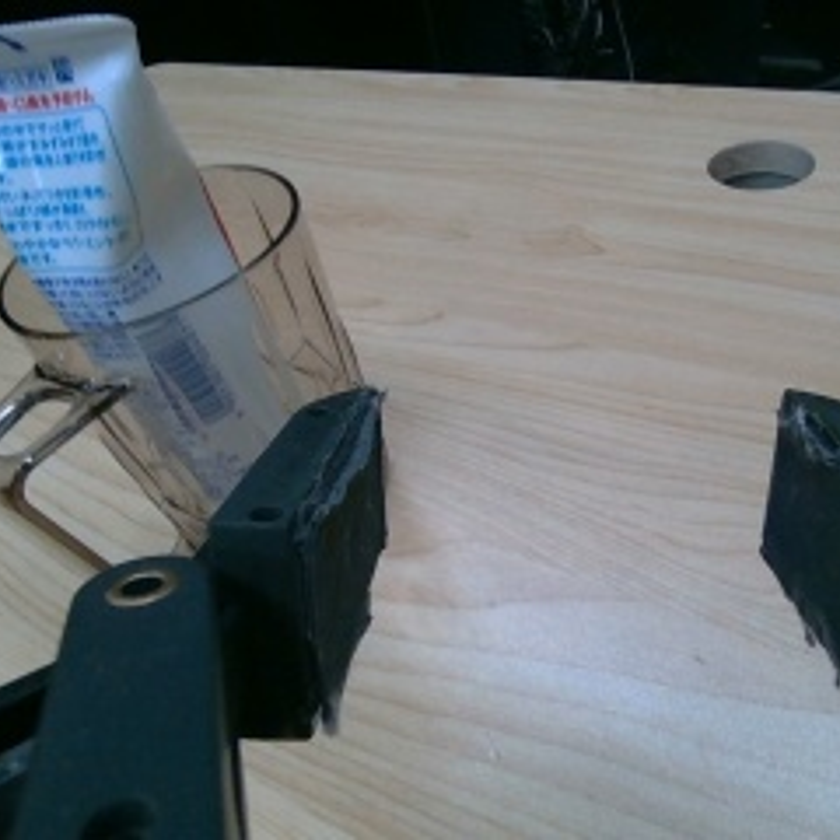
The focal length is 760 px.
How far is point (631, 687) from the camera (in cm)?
19.3
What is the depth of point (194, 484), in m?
0.202
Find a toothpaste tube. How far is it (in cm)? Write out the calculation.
Location: (36, 92)
Endpoints: (35, 279), (196, 173)
Span in pixels = √((196 − 35)² + (279 − 173)²) = 193 px
Actual span ≈ 4.3 cm
Distance from the camera = focal length × actual span ÷ span in pixels = 760 × 4.3 ÷ 193 = 16.9 cm
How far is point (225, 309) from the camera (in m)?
0.172
